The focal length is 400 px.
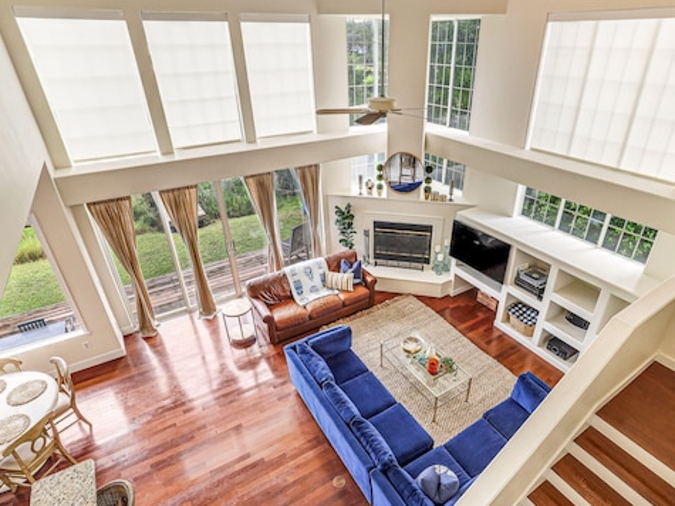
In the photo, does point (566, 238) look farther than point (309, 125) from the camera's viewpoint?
No

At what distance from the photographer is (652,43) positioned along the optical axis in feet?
13.6

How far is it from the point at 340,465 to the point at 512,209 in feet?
15.6

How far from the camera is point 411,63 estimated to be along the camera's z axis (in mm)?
6462

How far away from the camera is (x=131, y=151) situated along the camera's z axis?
6.31 m

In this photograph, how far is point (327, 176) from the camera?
25.4ft

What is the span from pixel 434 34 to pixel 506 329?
5136mm

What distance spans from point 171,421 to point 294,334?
219 cm

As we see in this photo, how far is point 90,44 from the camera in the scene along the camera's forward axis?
5608 millimetres

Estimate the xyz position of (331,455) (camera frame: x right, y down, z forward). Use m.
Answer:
(-0.05, 2.48, 4.81)

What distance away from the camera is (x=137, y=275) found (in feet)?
22.2

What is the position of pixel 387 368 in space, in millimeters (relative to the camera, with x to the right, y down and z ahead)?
(785, 1787, 6027)

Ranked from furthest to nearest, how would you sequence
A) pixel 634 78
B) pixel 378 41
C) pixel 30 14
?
pixel 378 41 > pixel 30 14 > pixel 634 78

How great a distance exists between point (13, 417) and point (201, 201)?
3.79 m

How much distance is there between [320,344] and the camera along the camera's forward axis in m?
5.52

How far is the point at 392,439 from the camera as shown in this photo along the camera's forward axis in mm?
4441

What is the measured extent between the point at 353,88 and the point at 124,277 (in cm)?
499

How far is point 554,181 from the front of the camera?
5088 millimetres

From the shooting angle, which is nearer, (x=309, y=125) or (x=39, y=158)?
(x=39, y=158)

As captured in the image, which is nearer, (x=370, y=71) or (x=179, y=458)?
(x=179, y=458)

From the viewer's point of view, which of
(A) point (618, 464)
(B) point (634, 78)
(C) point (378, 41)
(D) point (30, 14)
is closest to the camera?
(A) point (618, 464)

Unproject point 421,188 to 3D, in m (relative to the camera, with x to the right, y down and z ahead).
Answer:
(1.59, -1.19, 7.37)

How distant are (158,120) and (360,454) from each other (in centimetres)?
533
